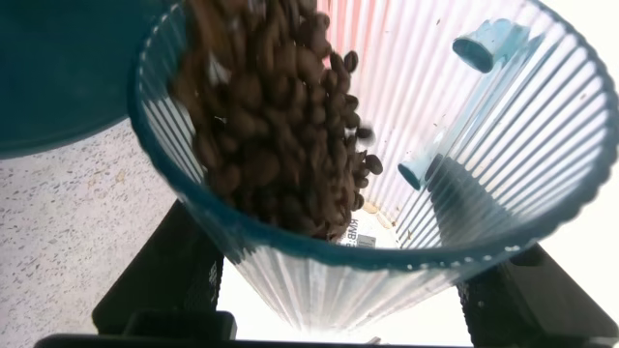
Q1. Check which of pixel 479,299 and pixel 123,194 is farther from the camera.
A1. Pixel 123,194.

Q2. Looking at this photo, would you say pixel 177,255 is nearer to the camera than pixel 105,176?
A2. Yep

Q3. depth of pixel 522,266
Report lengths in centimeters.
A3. 8.0 centimeters.

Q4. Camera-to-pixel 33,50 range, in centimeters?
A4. Roughly 9.1 centimeters.

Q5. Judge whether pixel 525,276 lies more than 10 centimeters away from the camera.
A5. Nope

